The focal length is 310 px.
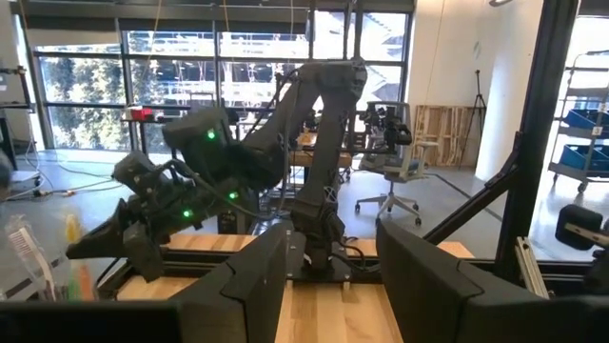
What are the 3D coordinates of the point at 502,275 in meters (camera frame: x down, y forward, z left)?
(0.191, 0.577, -0.372)

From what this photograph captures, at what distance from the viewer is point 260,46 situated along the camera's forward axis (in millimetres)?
4013

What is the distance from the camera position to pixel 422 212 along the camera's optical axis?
301.7cm

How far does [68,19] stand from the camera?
13.234 ft

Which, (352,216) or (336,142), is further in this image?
(352,216)

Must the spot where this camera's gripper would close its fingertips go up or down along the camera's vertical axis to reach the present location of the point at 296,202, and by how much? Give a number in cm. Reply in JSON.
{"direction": "down", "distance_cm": 3.3}

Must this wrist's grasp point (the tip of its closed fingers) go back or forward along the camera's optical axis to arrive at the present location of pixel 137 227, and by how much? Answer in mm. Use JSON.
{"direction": "forward", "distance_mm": 198}

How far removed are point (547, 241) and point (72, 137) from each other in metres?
5.785

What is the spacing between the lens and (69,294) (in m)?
0.375

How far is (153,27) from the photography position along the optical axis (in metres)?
4.035

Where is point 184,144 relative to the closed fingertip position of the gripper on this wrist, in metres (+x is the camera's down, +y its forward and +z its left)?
(-0.052, 0.232, 0.146)

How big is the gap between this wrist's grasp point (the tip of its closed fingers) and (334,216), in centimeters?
47.5

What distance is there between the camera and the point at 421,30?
3910 mm

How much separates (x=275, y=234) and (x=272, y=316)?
2.3 cm

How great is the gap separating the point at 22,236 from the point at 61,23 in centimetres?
516.7

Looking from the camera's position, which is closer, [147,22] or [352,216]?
[352,216]

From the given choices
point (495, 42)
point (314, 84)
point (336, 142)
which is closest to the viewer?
point (314, 84)

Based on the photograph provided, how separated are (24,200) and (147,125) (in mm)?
1530

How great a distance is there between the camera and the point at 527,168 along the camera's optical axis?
52.3 cm

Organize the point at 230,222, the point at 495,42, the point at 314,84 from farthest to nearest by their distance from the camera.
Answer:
the point at 495,42
the point at 230,222
the point at 314,84

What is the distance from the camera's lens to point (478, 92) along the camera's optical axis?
407.2 cm

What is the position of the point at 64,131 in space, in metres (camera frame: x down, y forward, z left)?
(-0.612, 4.394, 3.492)

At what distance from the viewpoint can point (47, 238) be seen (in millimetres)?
2410

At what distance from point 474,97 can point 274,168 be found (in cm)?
444.7

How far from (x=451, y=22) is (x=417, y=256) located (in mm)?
4625

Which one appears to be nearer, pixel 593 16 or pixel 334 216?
pixel 334 216

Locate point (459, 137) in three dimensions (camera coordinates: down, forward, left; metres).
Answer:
(-0.514, 4.291, -2.136)
